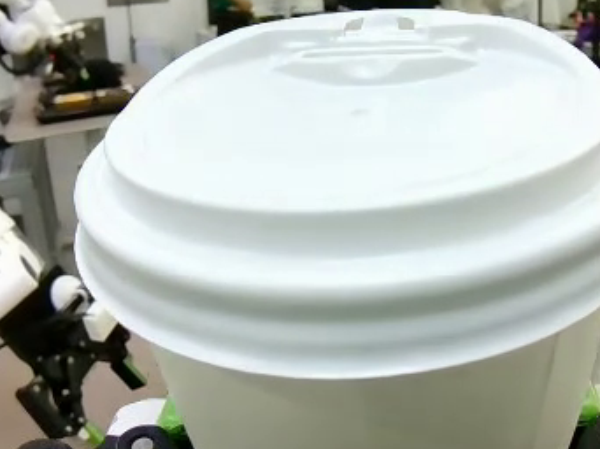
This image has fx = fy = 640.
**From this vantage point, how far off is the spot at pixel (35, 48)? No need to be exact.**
~209 centimeters.

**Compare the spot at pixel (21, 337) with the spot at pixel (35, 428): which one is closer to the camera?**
The spot at pixel (21, 337).

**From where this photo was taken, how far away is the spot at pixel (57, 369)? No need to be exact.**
~55 centimeters.

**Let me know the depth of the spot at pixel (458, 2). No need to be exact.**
~324 centimeters.

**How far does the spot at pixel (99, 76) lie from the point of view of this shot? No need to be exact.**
~237 centimeters.

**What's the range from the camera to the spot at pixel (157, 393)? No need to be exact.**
~79 centimeters.

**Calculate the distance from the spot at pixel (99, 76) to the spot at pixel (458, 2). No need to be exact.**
~197 centimeters.

